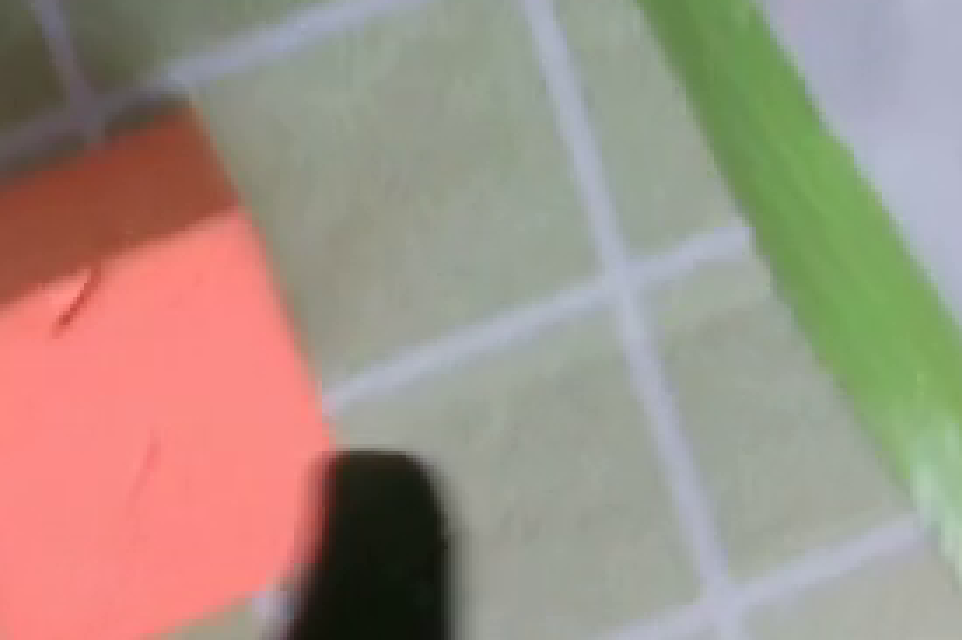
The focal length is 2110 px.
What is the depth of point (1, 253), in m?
0.193
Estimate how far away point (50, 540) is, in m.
0.188
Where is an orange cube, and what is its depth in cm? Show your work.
Position in the image: (99, 428)
Endpoints: (11, 175), (197, 621)
Size in the image = √((197 − 11)² + (621 − 175)²) = 483 px
Real size ≈ 4.6 cm
Depth = focal length × real size / size in the image = 2110 × 4.6 / 483 = 20.1 cm
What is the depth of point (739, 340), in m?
0.229
